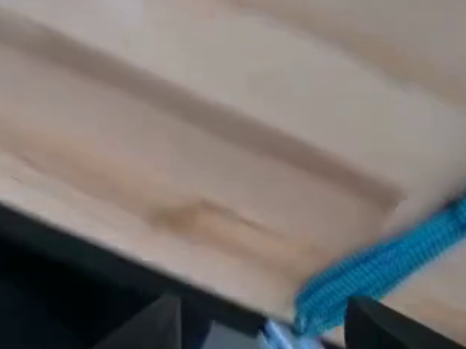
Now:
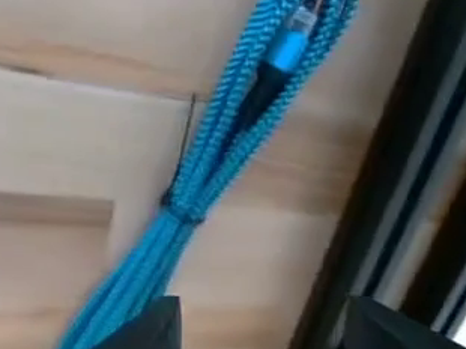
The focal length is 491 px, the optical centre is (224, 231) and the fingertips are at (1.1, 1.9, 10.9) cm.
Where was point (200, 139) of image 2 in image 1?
out of view
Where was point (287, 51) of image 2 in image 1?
out of view
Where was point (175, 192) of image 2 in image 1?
out of view
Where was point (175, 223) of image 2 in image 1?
[453, 226]
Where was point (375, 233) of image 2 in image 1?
out of view
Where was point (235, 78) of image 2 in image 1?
out of view
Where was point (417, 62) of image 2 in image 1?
out of view
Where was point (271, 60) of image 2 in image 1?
out of view
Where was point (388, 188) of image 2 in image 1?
out of view
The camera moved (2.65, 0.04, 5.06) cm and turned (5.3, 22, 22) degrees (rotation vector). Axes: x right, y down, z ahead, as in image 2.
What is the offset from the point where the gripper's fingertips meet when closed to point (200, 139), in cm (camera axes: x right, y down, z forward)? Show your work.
Same point in image 1: out of view, so can't triangulate
Depth by eye ≈ 15.4 cm
Right of the camera = (x - centre x) × depth / focal length = (200 - 224) × 15.4 / 491 = -0.8 cm
Down from the camera = (y - centre y) × depth / focal length = (139 - 231) × 15.4 / 491 = -2.9 cm
Offset = (right, down, depth) - fingertips = (-0.8, -2.9, 15.4) - (1.1, 1.9, 10.9) = (-1.9, -4.8, 4.5) cm
Between the fingers? no
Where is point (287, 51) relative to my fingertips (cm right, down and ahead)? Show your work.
Same point in image 1: out of view, so can't triangulate
Depth by eye ≈ 14.4 cm
Right of the camera = (x - centre x) × depth / focal length = (287 - 224) × 14.4 / 491 = 1.8 cm
Down from the camera = (y - centre y) × depth / focal length = (51 - 231) × 14.4 / 491 = -5.3 cm
Offset = (right, down, depth) - fingertips = (1.8, -5.3, 14.4) - (1.1, 1.9, 10.9) = (0.7, -7.2, 3.5) cm
Between the fingers? no
